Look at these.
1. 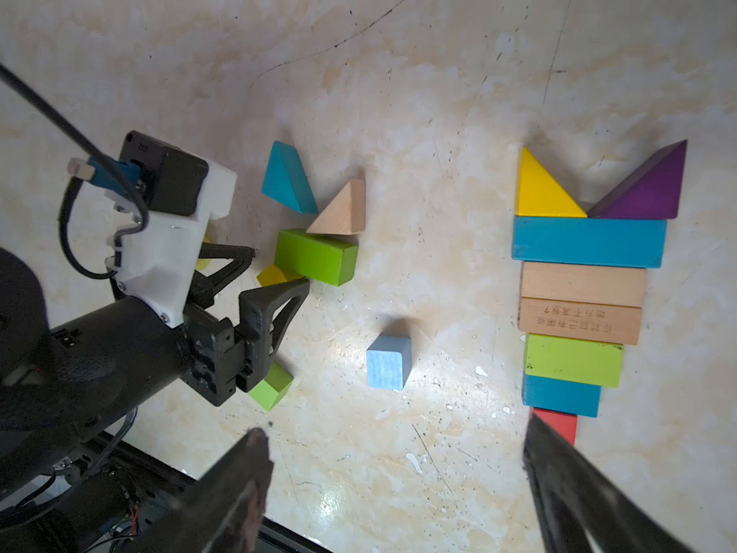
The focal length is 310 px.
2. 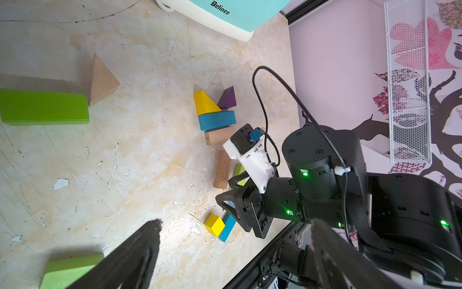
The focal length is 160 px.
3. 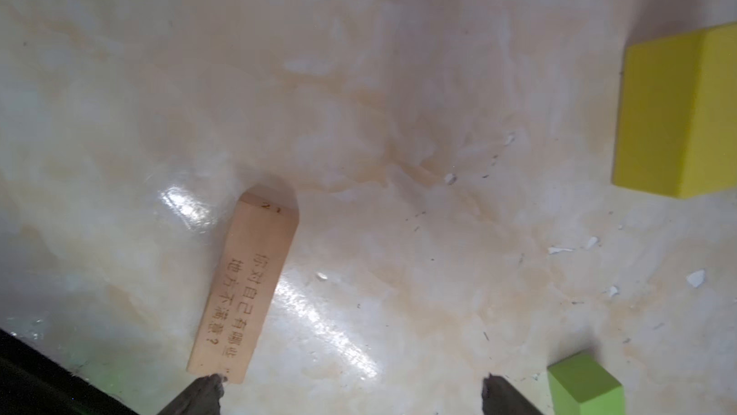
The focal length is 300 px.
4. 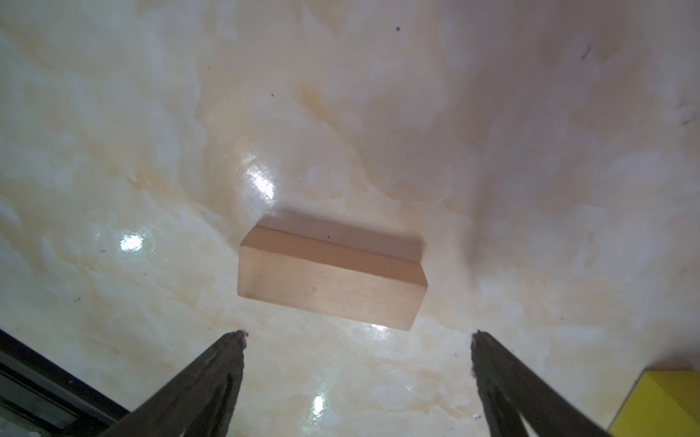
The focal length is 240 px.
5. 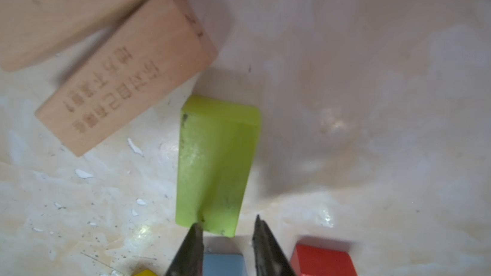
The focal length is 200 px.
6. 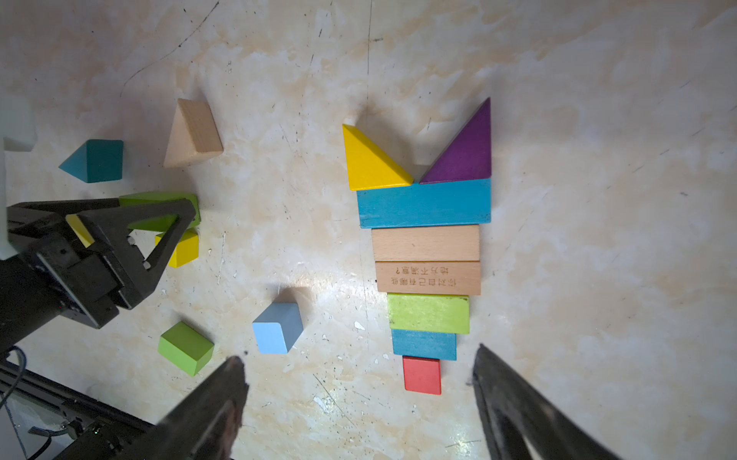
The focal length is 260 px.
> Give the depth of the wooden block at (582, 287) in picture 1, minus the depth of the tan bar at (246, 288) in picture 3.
9.1 centimeters
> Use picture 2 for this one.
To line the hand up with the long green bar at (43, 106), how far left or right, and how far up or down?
19.0 centimeters to the left, 4.2 centimeters up
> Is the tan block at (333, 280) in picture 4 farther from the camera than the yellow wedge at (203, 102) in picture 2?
no
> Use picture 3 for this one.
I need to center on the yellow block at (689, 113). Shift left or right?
right
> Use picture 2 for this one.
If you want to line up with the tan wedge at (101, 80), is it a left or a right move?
left
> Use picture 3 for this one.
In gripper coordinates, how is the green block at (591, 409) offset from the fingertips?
12.5 centimeters to the right, 6.1 centimeters down, 3.5 centimeters forward
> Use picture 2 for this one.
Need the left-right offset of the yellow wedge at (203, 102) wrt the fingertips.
5.3 centimeters to the left
